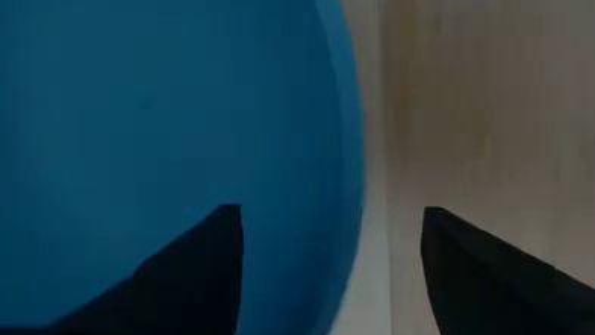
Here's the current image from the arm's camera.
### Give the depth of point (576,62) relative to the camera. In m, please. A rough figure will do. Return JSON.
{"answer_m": 0.13}

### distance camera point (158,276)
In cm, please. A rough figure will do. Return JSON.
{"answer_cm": 7}

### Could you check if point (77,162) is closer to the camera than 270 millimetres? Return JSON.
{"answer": true}

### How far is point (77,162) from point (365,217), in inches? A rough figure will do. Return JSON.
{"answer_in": 4}

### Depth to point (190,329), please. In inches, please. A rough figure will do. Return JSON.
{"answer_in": 3}

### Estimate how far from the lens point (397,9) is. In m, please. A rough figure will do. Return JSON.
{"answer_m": 0.14}

